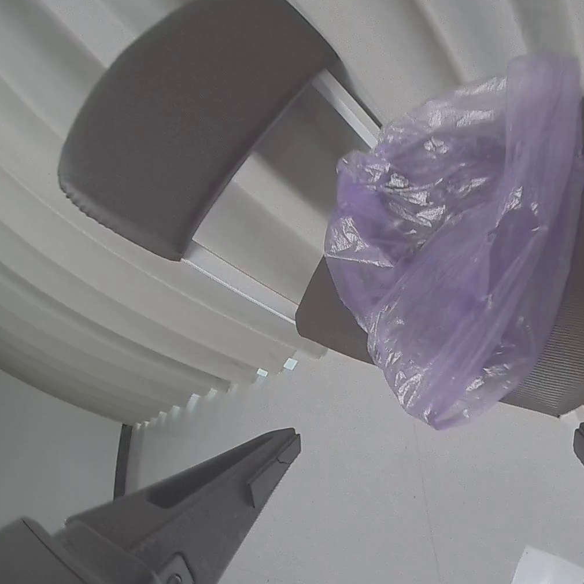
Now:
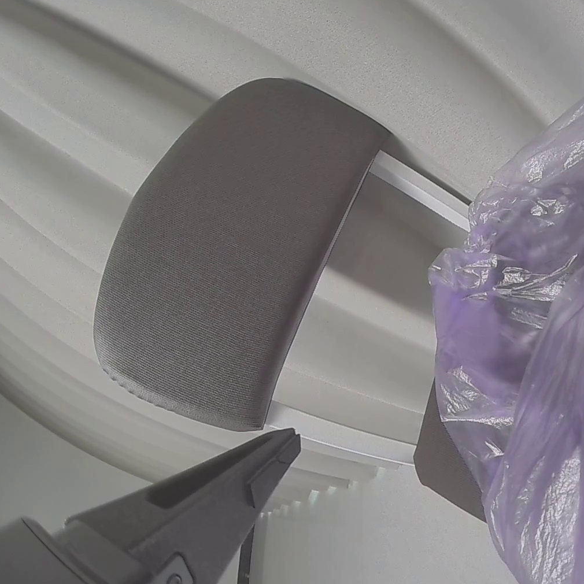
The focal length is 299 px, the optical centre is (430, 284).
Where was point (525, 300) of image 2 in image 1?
[401, 199]
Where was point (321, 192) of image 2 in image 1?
[271, 87]
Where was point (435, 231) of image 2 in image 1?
[348, 145]
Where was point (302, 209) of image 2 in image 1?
[253, 95]
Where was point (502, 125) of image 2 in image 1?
[427, 77]
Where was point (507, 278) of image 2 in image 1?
[393, 182]
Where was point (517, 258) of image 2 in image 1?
[404, 170]
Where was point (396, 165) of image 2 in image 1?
[334, 84]
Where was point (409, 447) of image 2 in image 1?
[293, 305]
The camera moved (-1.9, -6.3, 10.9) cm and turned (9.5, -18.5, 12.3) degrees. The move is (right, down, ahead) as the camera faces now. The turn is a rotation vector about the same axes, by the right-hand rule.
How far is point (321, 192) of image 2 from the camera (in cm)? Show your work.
Match in image 1: (271, 87)
Lens distortion: too large to triangulate
Depth by eye ≈ 30.4 cm
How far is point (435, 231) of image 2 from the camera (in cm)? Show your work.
Match in image 1: (348, 145)
Lens distortion: too large to triangulate
Depth by eye ≈ 47.7 cm
